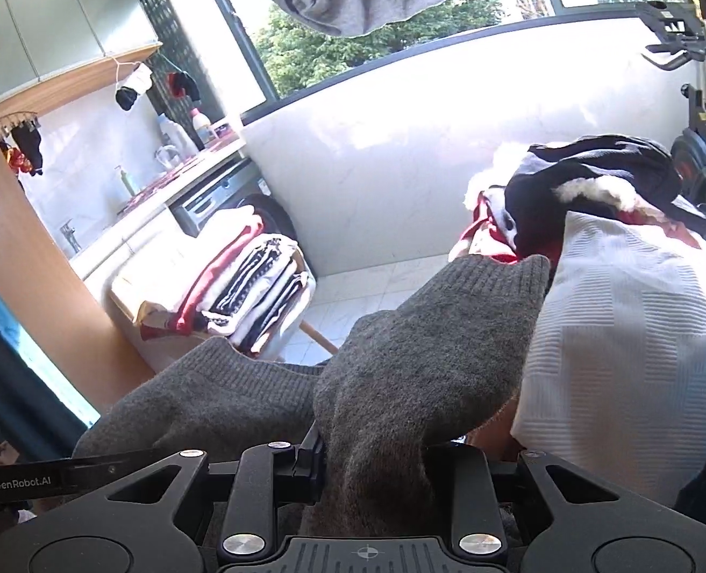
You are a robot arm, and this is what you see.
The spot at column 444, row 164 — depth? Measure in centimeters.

The depth is 167.9 centimeters.

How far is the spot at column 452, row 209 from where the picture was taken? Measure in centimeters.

Its depth is about 179.0 centimeters.

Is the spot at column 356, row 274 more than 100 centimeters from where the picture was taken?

yes

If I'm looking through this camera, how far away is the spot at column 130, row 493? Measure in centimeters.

The spot at column 130, row 493 sits about 6.7 centimeters away.

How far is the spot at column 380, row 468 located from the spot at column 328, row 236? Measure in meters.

Roughly 1.991 meters.

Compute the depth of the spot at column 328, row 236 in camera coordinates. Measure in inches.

About 80.7 inches.

